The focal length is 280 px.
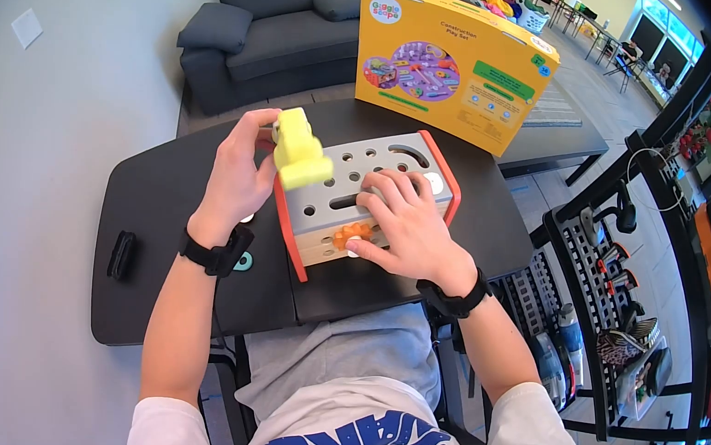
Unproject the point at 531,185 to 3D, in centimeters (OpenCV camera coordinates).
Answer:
(106.9, -24.6, 146.3)

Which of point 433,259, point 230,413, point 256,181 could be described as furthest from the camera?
point 230,413

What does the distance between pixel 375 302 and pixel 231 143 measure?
36.5 cm

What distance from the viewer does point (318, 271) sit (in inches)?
18.48

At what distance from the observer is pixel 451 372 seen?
0.56m

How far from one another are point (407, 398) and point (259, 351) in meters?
0.29

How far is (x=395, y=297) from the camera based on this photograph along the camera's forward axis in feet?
1.64

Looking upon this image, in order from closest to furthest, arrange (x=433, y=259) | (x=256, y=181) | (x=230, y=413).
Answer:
1. (x=256, y=181)
2. (x=433, y=259)
3. (x=230, y=413)

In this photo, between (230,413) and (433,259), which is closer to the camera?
(433,259)

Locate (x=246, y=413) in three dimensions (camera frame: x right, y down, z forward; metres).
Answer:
(-0.242, 0.431, 0.501)

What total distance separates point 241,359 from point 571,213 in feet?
3.62

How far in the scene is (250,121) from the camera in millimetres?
258

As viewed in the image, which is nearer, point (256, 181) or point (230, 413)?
point (256, 181)

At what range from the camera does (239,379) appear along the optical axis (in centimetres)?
54.5

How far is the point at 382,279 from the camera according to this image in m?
0.51

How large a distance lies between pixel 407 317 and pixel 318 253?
0.23 meters

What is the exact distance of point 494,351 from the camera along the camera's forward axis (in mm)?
308

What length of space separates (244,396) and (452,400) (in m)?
0.47

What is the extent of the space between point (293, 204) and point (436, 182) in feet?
0.64

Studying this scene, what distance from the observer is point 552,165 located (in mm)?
1277

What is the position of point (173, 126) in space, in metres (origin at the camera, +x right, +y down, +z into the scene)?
(-1.049, -0.596, 1.345)

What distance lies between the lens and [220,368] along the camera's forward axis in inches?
21.01
